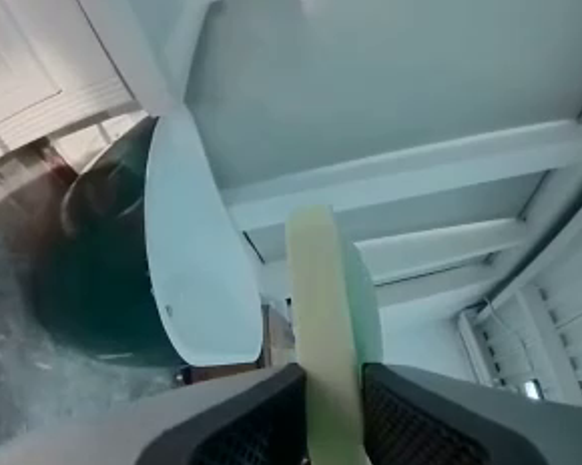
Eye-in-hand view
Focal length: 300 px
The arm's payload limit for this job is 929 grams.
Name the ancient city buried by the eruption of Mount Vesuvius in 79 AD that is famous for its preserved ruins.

The city was Pompeii.

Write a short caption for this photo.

Tilted gripper view of a white-walled room

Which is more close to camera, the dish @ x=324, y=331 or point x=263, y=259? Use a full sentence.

Looking at the dish @ x=324, y=331 and point x=263, y=259, what sits nearer the lens is the dish @ x=324, y=331.

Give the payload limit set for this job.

929 grams

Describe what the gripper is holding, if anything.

It is holding a pale yellow-green object between its black fingers.

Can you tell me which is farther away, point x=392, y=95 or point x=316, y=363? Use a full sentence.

Checking point x=392, y=95 against point x=316, y=363, the farther from the camera turns out to be point x=392, y=95.

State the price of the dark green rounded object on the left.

Can't tell from the photo

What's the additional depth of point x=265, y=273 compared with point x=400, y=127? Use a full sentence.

Depth-wise, point x=265, y=273 exceeds point x=400, y=127 by 101 cm.

